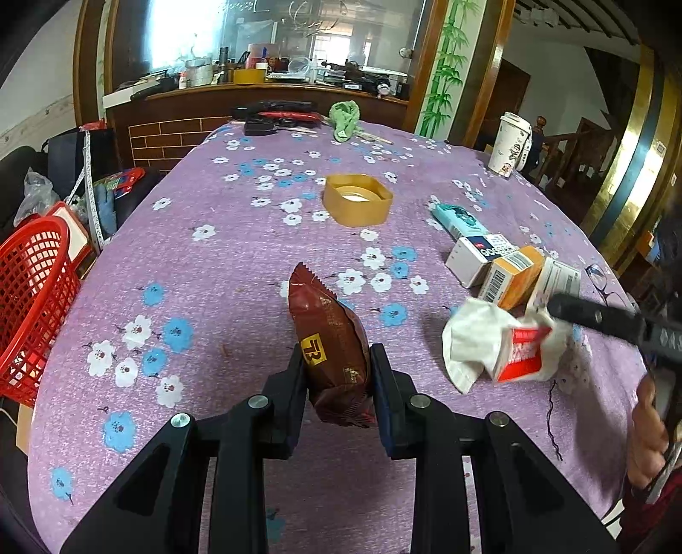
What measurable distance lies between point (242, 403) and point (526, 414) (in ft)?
0.641

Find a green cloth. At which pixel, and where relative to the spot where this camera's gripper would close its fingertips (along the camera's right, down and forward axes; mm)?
(346, 120), offset (15, -386, 355)

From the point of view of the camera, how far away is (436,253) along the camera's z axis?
0.255 metres

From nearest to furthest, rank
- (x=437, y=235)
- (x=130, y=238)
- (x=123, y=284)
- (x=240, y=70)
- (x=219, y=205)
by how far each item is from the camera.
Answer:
1. (x=123, y=284)
2. (x=130, y=238)
3. (x=219, y=205)
4. (x=437, y=235)
5. (x=240, y=70)

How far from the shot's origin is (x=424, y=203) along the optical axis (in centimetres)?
33.2

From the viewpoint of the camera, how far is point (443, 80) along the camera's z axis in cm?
74.2

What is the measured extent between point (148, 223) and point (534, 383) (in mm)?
394

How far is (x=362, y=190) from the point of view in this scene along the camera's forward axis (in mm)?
291

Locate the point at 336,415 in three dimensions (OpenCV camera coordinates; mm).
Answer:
(-1, 55, 100)

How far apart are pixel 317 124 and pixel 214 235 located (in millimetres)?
485

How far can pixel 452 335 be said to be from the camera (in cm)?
15.3

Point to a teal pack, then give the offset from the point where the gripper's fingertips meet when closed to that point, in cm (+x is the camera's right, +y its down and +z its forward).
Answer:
[460,220], offset (14.2, -10.9, 14.7)

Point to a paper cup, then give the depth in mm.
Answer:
(510, 145), 502 mm

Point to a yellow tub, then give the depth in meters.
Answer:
(356, 205), 0.247 meters

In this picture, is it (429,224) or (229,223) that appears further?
(429,224)

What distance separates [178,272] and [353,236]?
0.531ft

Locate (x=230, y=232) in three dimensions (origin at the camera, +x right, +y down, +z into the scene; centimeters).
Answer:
(-10.1, -4.7, 22.5)

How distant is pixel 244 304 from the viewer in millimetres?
175

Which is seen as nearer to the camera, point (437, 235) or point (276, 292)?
point (276, 292)

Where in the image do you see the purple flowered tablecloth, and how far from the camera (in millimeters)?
[221,272], 190 millimeters

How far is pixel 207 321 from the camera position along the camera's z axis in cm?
15.9

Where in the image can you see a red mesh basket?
(30, 299)

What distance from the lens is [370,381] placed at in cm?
9.9
